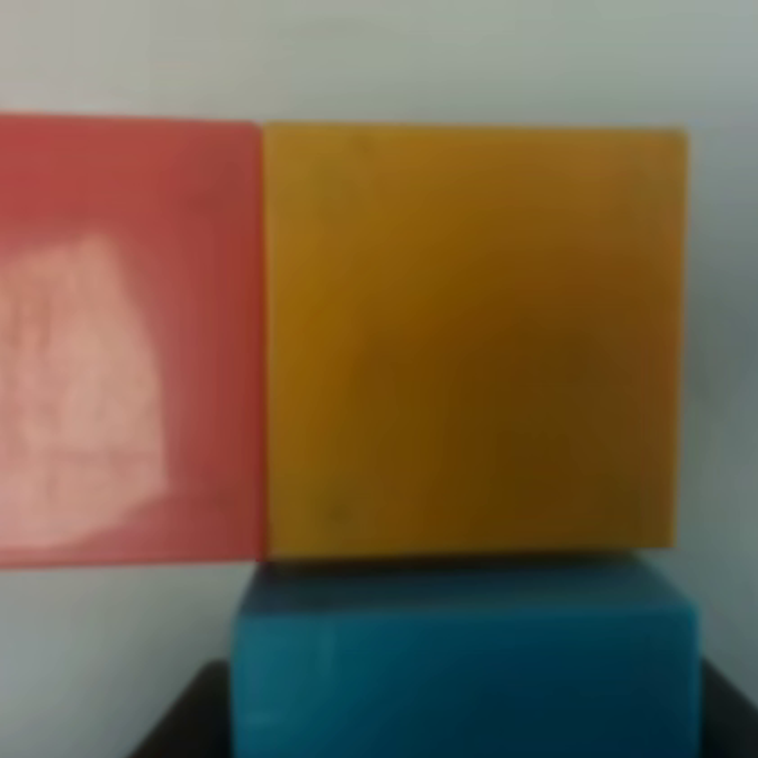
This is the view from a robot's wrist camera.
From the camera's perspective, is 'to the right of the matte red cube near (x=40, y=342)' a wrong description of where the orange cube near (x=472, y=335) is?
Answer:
no
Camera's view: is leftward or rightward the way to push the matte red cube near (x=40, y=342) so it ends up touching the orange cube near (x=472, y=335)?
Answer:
rightward
